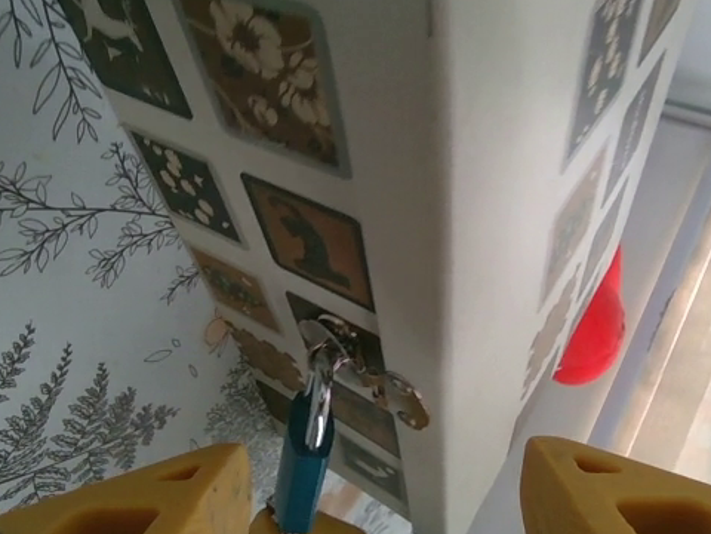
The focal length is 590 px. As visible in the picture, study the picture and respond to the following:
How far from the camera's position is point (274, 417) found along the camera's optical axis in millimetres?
237

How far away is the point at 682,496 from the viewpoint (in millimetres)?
70

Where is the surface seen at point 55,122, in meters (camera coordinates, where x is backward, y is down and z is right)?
(-0.116, -0.029, -0.059)

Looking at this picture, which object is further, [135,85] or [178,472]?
[135,85]

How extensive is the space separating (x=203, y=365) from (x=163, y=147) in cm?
8.6

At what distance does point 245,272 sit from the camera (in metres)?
0.143

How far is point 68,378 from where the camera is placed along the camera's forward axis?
0.474ft

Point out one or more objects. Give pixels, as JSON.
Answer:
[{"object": "box", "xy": [499, 116]}]

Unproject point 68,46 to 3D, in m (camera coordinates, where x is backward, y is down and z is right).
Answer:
(-0.112, -0.042, -0.055)

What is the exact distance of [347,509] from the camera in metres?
0.369

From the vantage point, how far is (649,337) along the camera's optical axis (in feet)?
2.558

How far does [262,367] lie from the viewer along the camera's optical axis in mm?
194

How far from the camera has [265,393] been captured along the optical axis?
0.716ft

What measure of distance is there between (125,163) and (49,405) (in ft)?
0.201

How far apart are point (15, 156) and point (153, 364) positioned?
74mm

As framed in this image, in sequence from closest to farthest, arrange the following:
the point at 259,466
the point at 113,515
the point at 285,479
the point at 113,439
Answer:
the point at 113,515 < the point at 285,479 < the point at 113,439 < the point at 259,466

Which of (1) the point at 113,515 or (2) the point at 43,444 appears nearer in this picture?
(1) the point at 113,515
